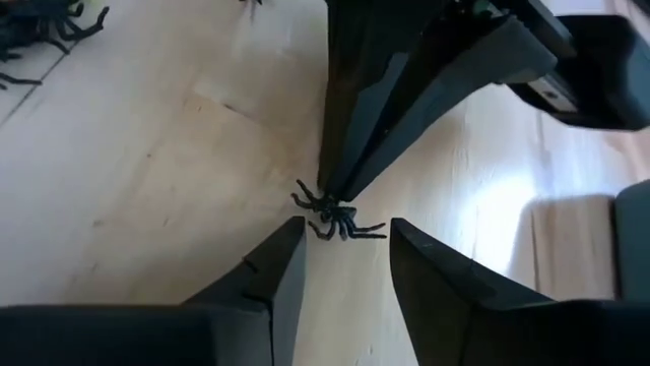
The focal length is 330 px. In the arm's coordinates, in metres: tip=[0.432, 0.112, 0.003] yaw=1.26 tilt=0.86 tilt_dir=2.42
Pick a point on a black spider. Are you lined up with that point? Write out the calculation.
Black spider: pixel (337, 215)
Spot straight below the gripper: (342, 242)
Offset right in the picture ≈ -0.004 m
Offset up in the picture ≈ 0.008 m
Picture right, in the arm's axes = (cos(yaw), sin(yaw)) = (cos(1.26), sin(1.26)) = (0.306, 0.952)
Picture up, in the arm's axes = (-sin(yaw), cos(yaw)) = (-0.952, 0.306)
Move = offset right × picture right + offset up × picture up = -0.004 × (0.306, 0.952) + 0.008 × (-0.952, 0.306) = (-0.009, -0.001) m
Target = tip + move = (0.432, 0.112) + (-0.009, -0.001) = (0.423, 0.111) m
Distance to move = √((-0.009)² + (-0.001)²) = 0.009 m
Lined up (within 0.02 m)? 0.009 < 0.02, so yes
